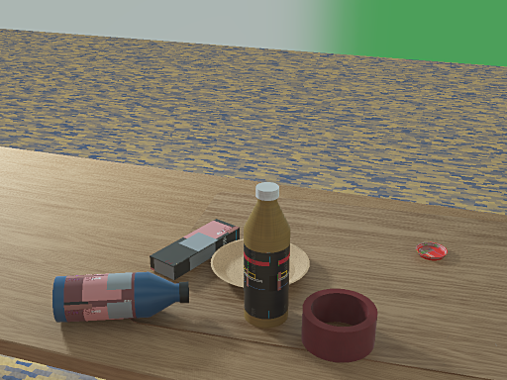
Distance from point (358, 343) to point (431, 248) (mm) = 328
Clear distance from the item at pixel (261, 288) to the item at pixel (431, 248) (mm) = 268
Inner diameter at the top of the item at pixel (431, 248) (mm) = 48
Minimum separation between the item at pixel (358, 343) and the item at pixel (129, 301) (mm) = 160
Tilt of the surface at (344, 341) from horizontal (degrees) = 90
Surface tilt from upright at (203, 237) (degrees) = 90
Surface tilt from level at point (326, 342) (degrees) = 90
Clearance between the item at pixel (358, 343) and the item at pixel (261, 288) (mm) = 30
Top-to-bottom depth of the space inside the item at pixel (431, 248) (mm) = 6
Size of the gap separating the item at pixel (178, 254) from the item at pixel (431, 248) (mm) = 295
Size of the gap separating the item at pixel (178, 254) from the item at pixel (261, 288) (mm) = 133
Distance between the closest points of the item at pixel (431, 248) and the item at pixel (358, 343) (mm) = 214
